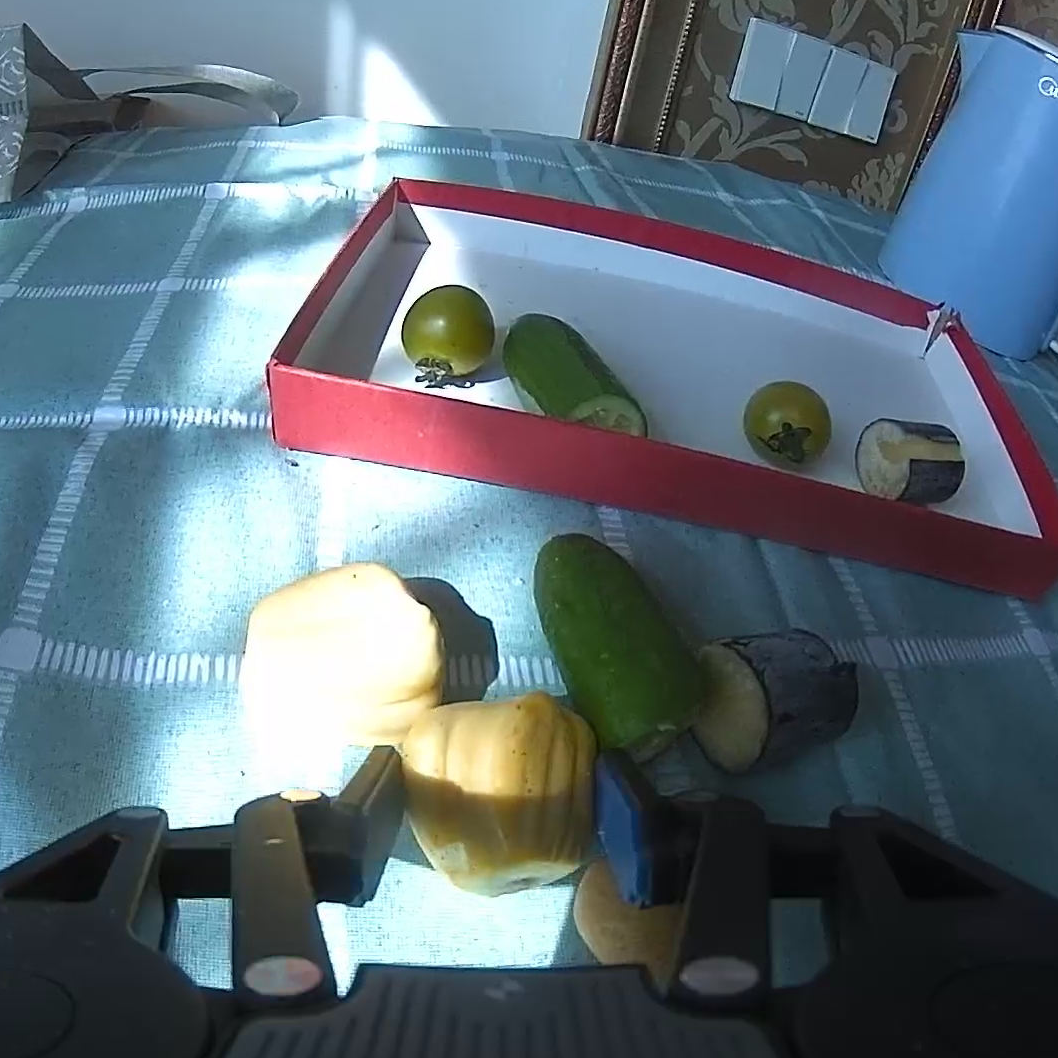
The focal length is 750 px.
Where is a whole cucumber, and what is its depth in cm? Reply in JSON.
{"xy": [634, 680], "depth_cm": 17.2}
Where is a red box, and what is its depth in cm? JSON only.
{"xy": [684, 292], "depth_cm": 36.2}
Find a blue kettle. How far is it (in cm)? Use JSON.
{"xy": [1001, 220], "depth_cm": 38.2}
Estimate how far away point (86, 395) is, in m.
0.249
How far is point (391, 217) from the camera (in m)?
0.346
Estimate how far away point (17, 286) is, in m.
0.294
